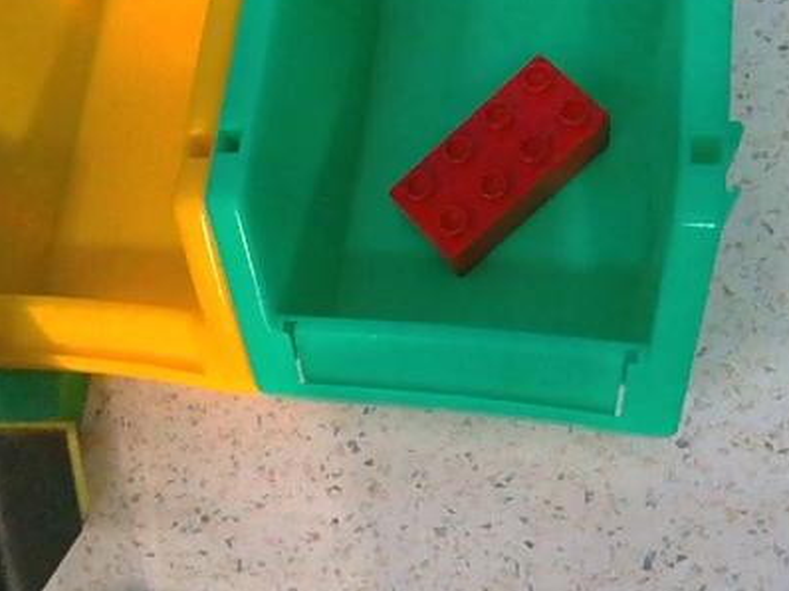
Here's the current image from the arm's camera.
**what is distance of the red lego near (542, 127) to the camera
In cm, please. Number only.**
23.5

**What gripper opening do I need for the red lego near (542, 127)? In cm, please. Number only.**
3.4

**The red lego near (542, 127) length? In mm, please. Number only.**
63

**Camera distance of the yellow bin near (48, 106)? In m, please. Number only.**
0.291

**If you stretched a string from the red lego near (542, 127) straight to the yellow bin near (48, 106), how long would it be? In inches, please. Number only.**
7.3

